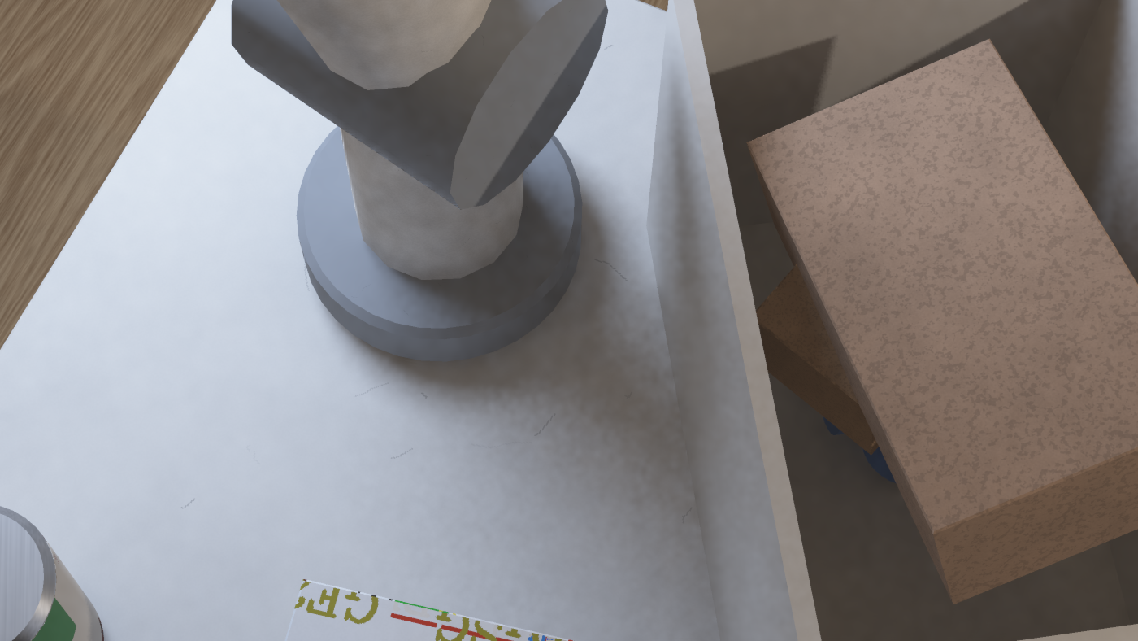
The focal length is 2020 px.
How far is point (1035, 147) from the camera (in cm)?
79.0
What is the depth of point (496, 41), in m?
0.787
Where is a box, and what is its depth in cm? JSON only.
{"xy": [969, 313], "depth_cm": 75.8}
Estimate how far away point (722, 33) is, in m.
0.859
